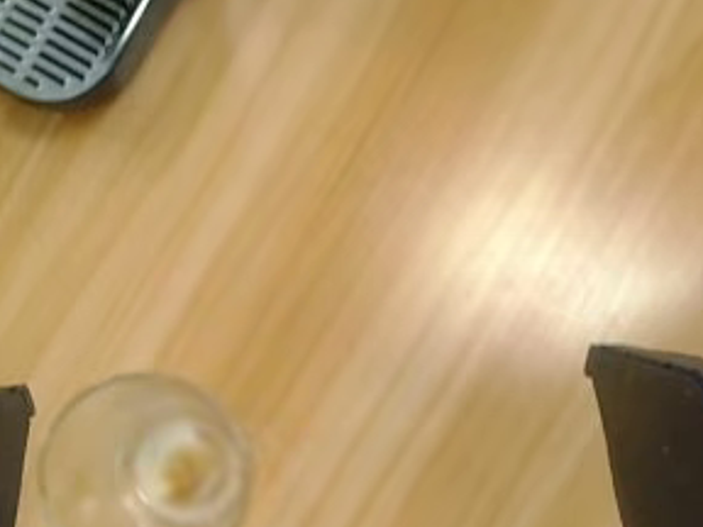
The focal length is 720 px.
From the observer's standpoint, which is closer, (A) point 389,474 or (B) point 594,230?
(A) point 389,474

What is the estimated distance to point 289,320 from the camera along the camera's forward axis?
32.8 cm

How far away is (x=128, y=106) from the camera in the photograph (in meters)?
0.349

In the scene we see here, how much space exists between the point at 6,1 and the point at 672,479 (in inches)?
13.01

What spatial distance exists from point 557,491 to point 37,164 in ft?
0.906

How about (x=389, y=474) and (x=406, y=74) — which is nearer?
(x=389, y=474)

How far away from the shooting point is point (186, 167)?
343 mm

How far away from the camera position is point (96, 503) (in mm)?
306

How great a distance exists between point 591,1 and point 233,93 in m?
0.167

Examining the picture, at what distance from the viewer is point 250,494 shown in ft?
1.013

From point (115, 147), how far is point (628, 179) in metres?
0.231

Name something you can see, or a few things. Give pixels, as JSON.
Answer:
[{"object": "clear empty glass", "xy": [145, 474]}]

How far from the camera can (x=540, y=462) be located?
315 mm

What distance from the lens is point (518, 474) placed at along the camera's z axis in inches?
12.35

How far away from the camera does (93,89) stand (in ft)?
1.066

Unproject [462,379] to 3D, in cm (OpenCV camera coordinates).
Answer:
(5.0, 5.1, 32.3)

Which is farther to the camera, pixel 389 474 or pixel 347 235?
pixel 347 235

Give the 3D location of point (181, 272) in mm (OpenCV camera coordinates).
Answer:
(-77, 4, 332)
